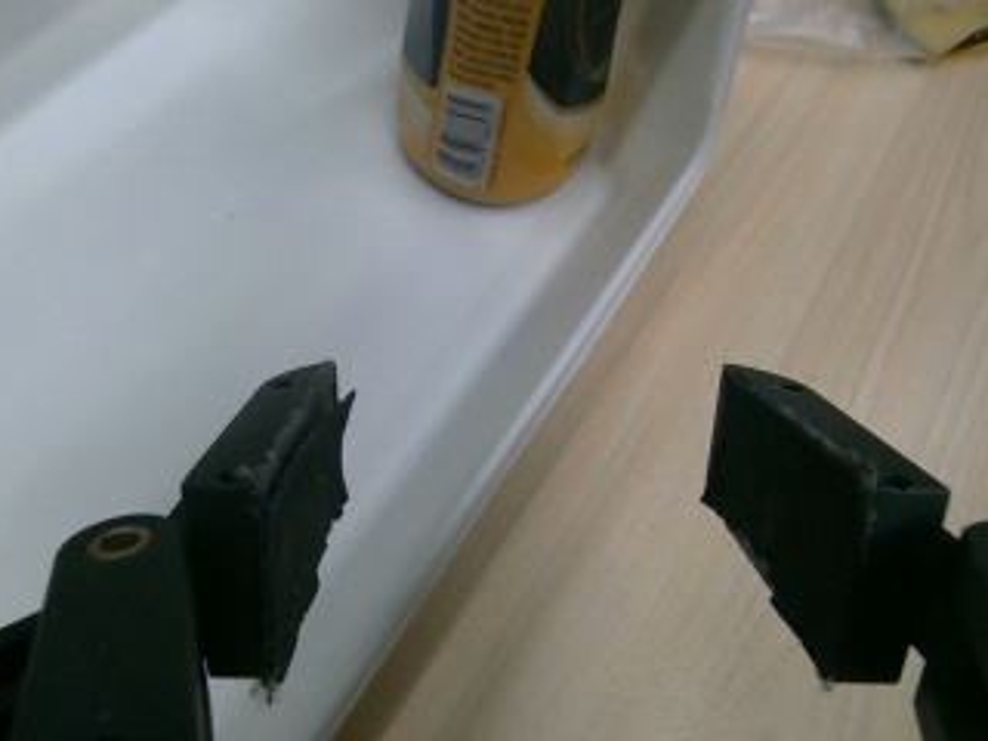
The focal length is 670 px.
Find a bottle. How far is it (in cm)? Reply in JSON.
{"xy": [504, 100], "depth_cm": 16.9}
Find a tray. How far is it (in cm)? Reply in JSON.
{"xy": [541, 372], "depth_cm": 17.2}
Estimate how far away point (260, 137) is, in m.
0.209
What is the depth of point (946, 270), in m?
0.215
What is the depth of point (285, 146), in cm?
20.8
